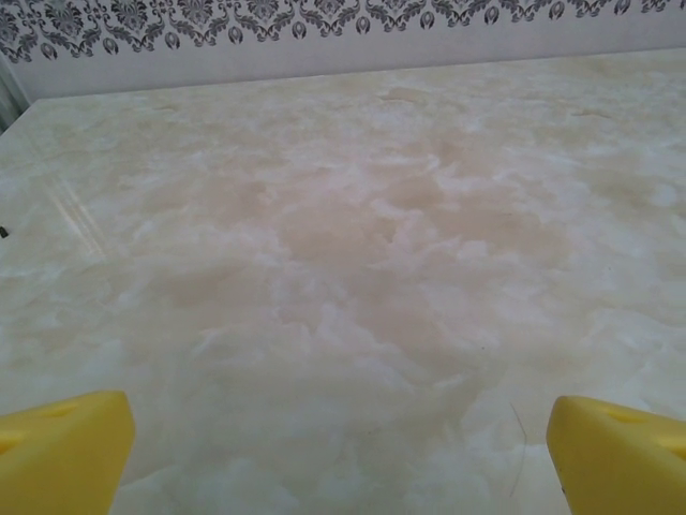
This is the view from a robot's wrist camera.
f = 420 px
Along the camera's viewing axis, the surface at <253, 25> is 38.4 cm out.
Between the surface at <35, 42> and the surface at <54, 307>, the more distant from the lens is the surface at <35, 42>.
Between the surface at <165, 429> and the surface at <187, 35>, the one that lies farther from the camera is the surface at <187, 35>.
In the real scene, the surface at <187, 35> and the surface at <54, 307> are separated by 28.3 cm, point to point.
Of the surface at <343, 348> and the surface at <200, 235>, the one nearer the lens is the surface at <343, 348>.
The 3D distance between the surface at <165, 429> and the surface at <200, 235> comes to 12.3 cm.
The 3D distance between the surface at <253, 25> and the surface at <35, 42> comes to 20.5 cm.
